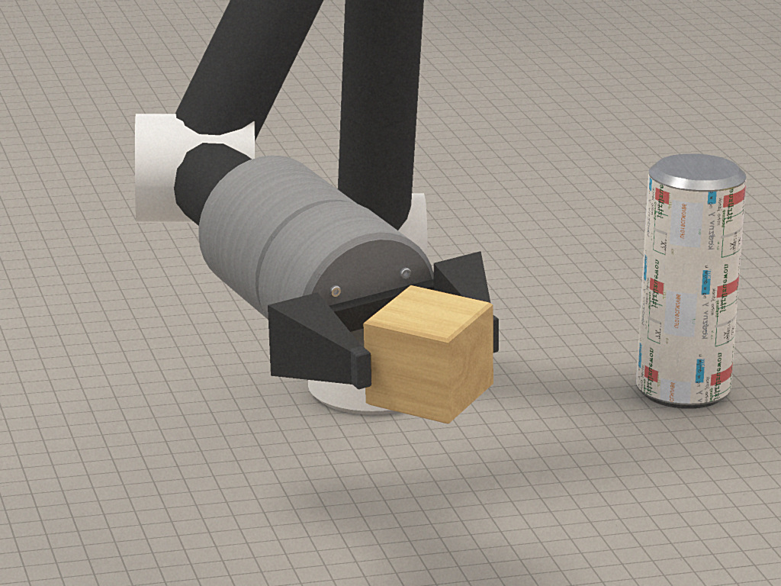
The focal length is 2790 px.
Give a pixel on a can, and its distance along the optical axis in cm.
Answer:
(690, 280), 151.8 cm

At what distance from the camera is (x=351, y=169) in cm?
147.6

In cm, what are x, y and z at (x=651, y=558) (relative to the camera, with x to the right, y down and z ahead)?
(12.9, 13.1, 138.0)

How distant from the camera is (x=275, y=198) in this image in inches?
48.41

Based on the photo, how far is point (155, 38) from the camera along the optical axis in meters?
2.195

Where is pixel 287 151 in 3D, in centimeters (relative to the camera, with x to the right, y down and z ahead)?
(-7.2, -9.9, 194.7)

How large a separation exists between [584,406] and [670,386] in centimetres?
4.9

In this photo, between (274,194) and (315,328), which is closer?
(315,328)

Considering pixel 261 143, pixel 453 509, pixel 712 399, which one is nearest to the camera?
pixel 453 509

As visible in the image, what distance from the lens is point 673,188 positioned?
150.4 centimetres

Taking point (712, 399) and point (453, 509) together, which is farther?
point (712, 399)

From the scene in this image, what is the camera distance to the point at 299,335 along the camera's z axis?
1.158m

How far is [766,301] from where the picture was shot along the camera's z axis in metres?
1.704

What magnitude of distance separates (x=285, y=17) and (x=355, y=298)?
7.29 inches

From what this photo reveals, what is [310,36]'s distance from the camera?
7.252ft

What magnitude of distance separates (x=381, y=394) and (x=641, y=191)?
762 mm

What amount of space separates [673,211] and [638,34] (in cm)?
74.6

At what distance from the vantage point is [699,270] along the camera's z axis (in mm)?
1516
